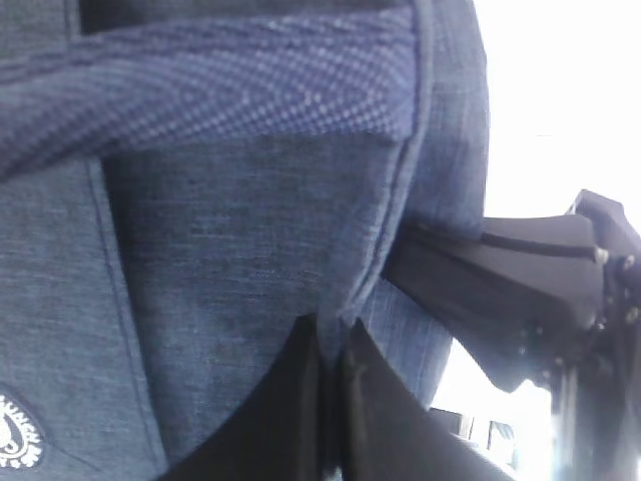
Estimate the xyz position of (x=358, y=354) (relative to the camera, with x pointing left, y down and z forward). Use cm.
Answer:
(-0.7, 2.5, 9.7)

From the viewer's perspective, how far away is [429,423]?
0.07m

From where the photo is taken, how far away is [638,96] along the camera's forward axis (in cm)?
79.6

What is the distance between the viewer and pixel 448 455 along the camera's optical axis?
66 millimetres

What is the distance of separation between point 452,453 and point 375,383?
2.2cm

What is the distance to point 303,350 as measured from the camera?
3.86 inches

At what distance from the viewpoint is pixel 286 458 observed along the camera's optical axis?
0.07 m

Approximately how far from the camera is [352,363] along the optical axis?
9.3 cm

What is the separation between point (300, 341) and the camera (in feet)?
0.34

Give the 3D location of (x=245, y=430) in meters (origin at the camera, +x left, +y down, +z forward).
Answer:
(0.011, 0.030, 0.073)

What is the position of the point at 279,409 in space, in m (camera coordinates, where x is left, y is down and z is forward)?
(0.006, 0.029, 0.078)

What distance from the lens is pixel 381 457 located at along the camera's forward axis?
65 mm

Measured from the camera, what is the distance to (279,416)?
76 mm
